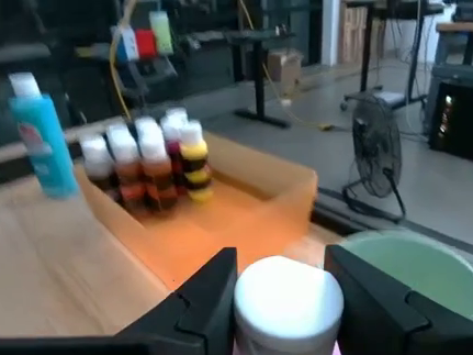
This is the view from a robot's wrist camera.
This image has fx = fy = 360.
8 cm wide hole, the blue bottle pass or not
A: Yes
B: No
A
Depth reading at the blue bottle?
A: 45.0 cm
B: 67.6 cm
A
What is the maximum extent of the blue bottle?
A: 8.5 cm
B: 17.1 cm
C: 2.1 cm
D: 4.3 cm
B
